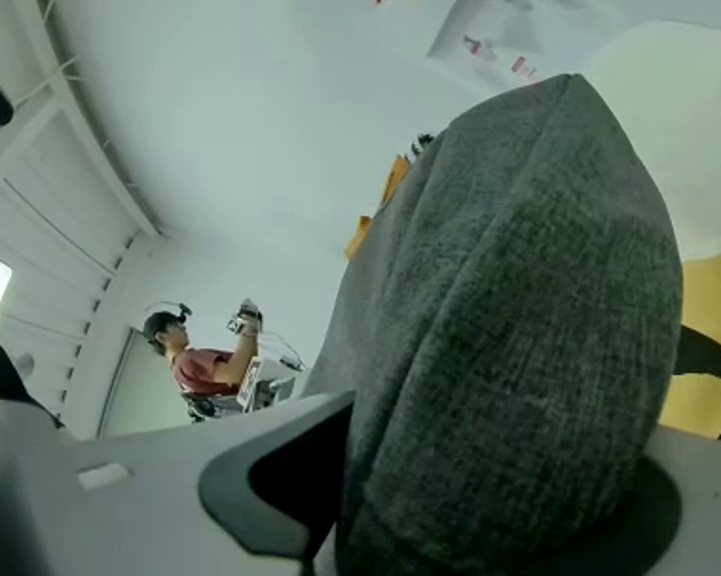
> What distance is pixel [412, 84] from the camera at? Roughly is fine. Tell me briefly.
Maybe 28 inches.
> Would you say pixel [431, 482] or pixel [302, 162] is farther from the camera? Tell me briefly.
My answer is pixel [302, 162].
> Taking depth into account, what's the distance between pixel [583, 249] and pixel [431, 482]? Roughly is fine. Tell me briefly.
About 3 inches.
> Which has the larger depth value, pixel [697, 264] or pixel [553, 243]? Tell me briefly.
Pixel [697, 264] is the farther one.
